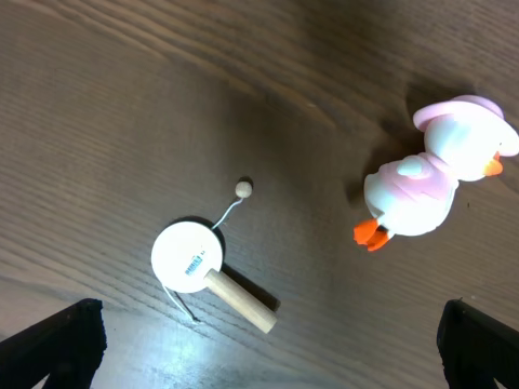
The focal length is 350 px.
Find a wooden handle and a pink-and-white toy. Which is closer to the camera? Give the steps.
Wooden handle: pixel (224, 286), depth ≈ 24.7 cm
Pink-and-white toy: pixel (471, 136), depth ≈ 21.7 cm
Depths: 21.7 < 24.7
Answer: pink-and-white toy
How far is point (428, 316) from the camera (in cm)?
26.8
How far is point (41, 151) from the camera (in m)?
0.254
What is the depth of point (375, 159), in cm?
26.7
